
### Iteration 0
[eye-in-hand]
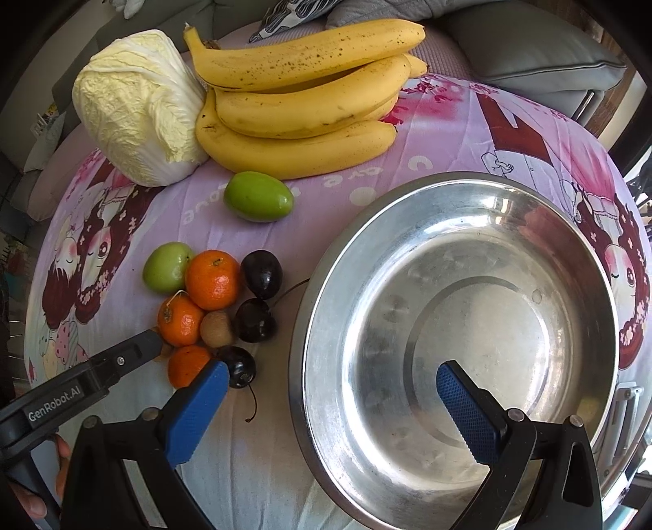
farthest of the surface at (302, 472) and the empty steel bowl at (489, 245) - The empty steel bowl at (489, 245).
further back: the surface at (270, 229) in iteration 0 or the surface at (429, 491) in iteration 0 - The surface at (270, 229) in iteration 0.

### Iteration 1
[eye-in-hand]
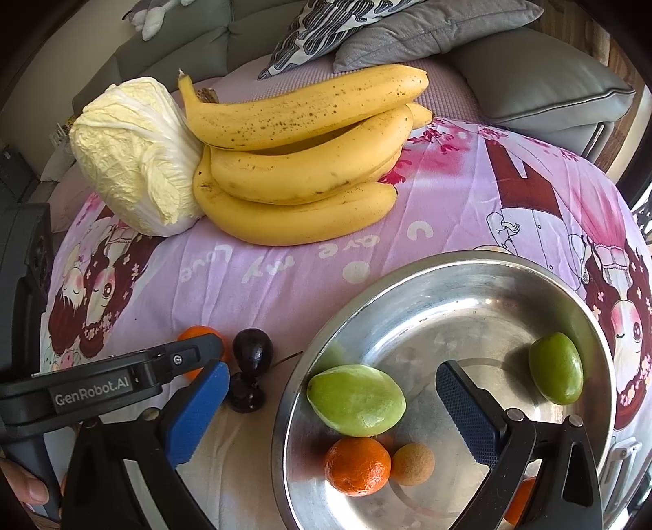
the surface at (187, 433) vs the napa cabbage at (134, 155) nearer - The surface at (187, 433).
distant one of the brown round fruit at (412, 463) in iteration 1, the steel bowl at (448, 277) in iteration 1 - The steel bowl.
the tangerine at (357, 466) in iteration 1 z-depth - 11 cm.
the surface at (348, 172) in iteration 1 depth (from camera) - 16 cm.
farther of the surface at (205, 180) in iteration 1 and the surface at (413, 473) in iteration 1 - The surface at (205, 180) in iteration 1.
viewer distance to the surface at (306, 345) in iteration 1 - 16 cm.
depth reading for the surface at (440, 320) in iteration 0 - 15 cm.
